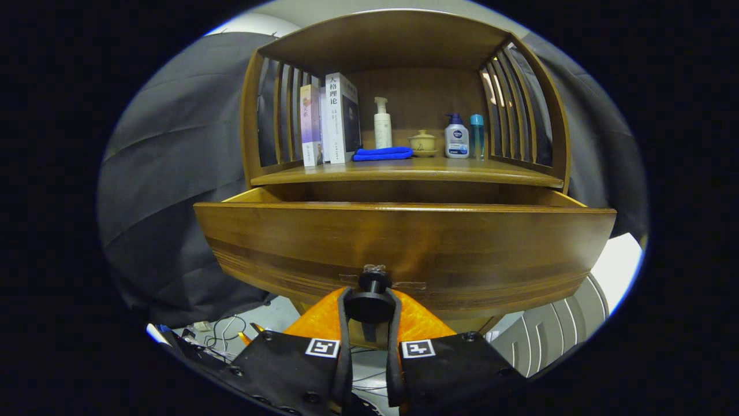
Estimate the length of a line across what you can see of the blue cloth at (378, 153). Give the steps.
Actual size ≈ 13.3 cm
Edges: (353, 155), (412, 152)
Size in the image = √((412 - 353)² + (155 - 152)²) = 59 px
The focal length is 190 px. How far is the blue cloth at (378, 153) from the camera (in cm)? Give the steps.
Distance = focal length · actual size / size in the image = 190 · 13.3 / 59 = 42.8 cm
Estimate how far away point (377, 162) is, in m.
0.362
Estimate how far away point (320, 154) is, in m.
0.423
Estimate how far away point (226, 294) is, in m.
0.741
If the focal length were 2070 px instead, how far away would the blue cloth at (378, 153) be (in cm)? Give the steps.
Distance = focal length · actual size / size in the image = 2070 · 13.3 / 59 = 466.6 cm
